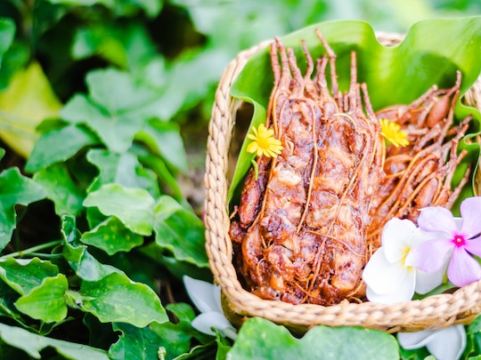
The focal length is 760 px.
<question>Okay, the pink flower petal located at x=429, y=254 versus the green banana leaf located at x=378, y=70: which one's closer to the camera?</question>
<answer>The pink flower petal.</answer>
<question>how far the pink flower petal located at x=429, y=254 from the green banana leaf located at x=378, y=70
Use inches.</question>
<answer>4.3 inches.</answer>
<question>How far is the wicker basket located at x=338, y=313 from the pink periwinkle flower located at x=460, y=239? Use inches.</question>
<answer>2.6 inches.</answer>
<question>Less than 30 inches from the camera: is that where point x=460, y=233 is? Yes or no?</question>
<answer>Yes.</answer>
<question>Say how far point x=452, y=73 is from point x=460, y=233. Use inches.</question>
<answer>3.7 inches.</answer>
